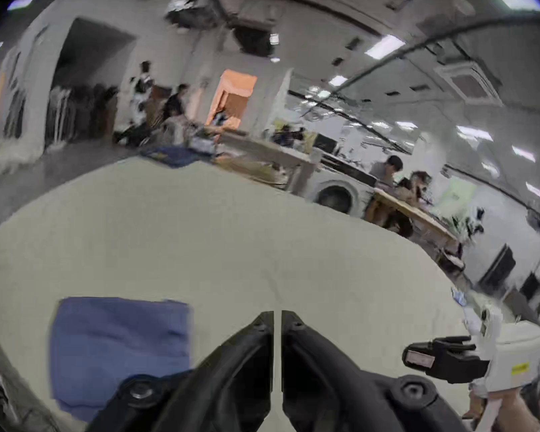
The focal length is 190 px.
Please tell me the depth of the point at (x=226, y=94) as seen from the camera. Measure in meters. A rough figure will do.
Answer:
5.5 meters
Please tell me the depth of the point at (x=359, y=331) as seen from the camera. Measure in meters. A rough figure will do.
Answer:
0.3 meters
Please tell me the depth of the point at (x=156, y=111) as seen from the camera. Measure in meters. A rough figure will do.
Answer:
3.4 meters
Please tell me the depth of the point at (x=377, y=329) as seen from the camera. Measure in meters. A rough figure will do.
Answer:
0.4 meters
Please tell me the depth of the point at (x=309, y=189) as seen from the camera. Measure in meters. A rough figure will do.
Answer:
1.6 meters
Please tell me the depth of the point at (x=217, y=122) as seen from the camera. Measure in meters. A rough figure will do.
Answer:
3.2 meters
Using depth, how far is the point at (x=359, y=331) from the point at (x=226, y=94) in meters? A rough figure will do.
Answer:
7.0 meters
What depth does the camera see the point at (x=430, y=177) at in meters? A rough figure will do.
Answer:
5.2 meters
